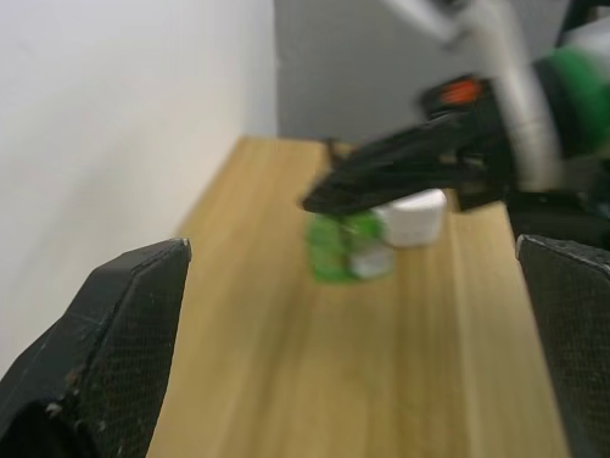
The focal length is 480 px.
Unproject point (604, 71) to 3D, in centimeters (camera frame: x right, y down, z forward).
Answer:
(12.6, -6.7, 19.5)

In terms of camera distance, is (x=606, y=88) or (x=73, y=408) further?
(x=606, y=88)

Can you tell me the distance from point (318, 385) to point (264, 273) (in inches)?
4.05

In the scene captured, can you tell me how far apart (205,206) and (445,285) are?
0.220 metres

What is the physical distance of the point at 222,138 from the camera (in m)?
0.494

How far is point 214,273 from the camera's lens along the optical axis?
359mm

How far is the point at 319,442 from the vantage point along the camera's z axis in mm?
255

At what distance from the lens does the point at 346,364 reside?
0.962 feet

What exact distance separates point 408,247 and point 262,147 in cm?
22.0

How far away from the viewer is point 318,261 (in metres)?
0.362

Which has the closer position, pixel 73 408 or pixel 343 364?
pixel 73 408

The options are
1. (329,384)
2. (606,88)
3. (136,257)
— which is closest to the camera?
(136,257)

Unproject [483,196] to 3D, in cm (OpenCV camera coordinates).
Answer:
(8.7, -1.6, 23.1)

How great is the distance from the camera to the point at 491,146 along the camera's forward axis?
0.695 feet

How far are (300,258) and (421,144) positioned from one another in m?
0.174

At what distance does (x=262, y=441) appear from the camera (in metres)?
0.256

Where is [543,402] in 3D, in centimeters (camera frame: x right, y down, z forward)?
(13.5, 9.8, 27.0)

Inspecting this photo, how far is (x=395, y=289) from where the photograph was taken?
343 mm

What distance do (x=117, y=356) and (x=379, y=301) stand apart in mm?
279

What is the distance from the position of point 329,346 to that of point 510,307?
12.9cm

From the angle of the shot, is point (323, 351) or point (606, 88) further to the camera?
point (323, 351)

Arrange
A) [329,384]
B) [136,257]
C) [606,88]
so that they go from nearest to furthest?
[136,257] < [606,88] < [329,384]

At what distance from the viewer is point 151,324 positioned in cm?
8.0
